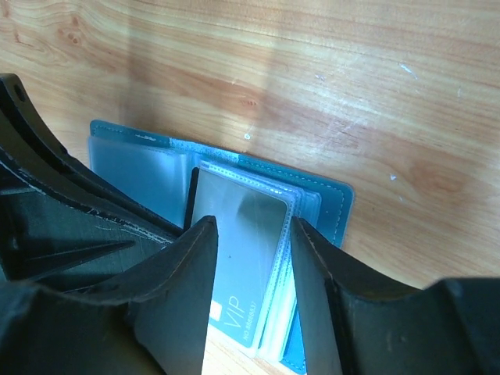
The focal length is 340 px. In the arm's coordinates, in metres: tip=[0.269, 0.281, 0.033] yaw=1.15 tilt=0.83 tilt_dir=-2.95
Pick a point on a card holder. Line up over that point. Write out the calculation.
Card holder: at (143, 160)
Going straight down, the gripper lands at: (254, 219)
Gap right in the picture ≈ -0.070 m
Gap up in the picture ≈ 0.024 m
Picture right, in the arm's axes = (cos(yaw), sin(yaw)) = (cos(1.15), sin(1.15)) = (0.408, 0.913)
Picture up, in the arm's axes = (-sin(yaw), cos(yaw)) = (-0.913, 0.408)
Move = gap right × picture right + gap up × picture up = -0.070 × (0.408, 0.913) + 0.024 × (-0.913, 0.408) = (-0.050, -0.054) m
Target = tip + move = (0.269, 0.281) + (-0.050, -0.054) = (0.219, 0.227) m
Length of the move = √((-0.050)² + (-0.054)²) = 0.074 m
Lined up before the move (within 0.02 m)? 0.074 ≥ 0.02, so no
